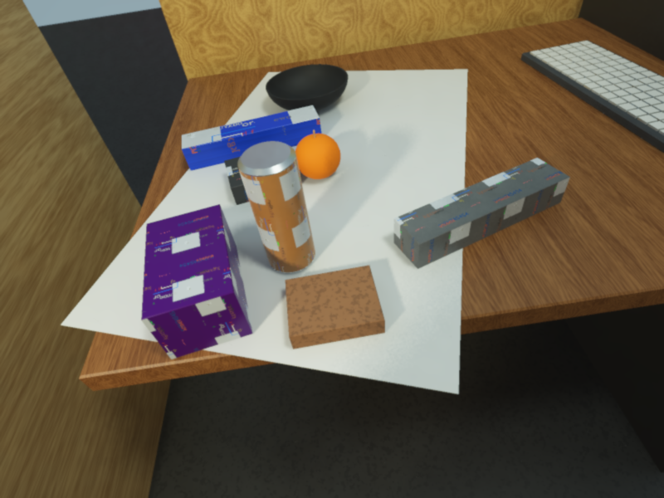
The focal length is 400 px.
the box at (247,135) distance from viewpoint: 59.0 cm.
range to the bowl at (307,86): 74.6 cm.
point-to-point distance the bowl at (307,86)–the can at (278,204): 46.2 cm.
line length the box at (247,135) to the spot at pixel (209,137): 5.7 cm.
